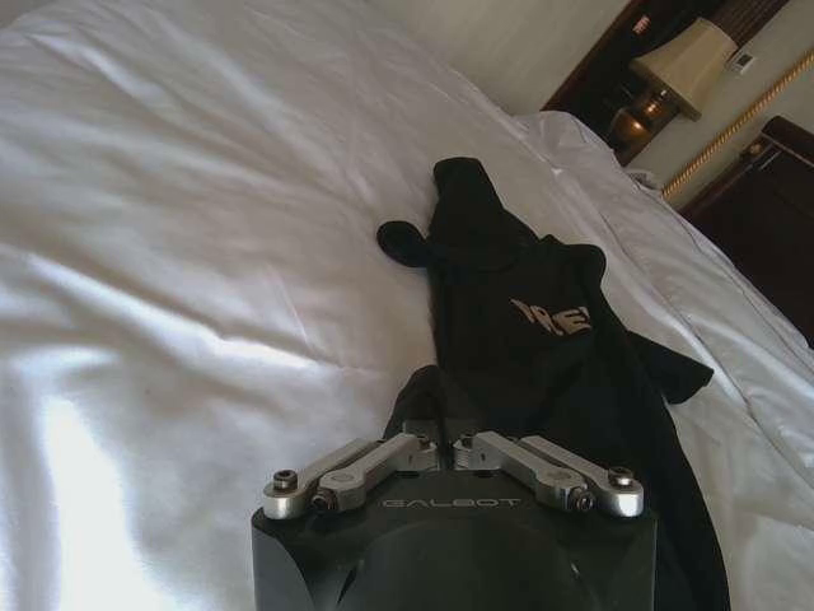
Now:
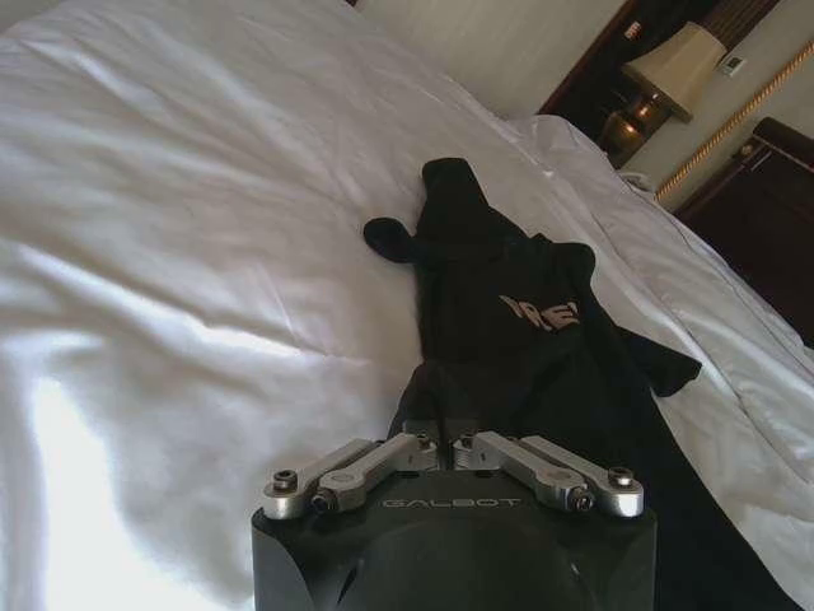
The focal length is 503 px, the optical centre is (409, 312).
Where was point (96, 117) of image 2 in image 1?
[105, 116]
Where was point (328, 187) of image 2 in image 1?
[340, 188]
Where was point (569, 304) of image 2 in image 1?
[580, 309]
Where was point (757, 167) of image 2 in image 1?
[766, 166]
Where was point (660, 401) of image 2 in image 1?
[672, 409]
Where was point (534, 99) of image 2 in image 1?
[541, 94]
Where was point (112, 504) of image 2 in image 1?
[126, 532]
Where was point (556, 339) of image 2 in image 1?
[568, 344]
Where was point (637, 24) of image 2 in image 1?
[646, 19]
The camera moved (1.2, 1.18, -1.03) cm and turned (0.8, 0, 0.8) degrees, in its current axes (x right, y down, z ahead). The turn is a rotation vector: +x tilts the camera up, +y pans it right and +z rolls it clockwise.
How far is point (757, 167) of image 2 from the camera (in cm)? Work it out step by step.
Match in image 1: (766, 166)
Lens distortion: small
Without the rotation = (766, 166) rotated by (-0.8, 0, -0.8) degrees = (763, 169)
Shift in x = 763 - 757 = 6 px, too small to triangulate
Estimated depth ≈ 205.3 cm
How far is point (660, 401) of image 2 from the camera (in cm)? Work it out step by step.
Match in image 1: (672, 409)
Lens distortion: small
Without the rotation = (672, 409) rotated by (-0.8, 0, -0.8) degrees = (674, 413)
Shift in x = 674 - 660 = 14 px
Pixels from centre = 674 - 409 = 265 px
Depth = (focal length · move right - pixels from centre · move ahead) / shift = (503 · 1.2 - 265 · (-1.03)) / 14 = (603.6 - (-272.95)) / 14 = 876.55 / 14 = 62.6 cm
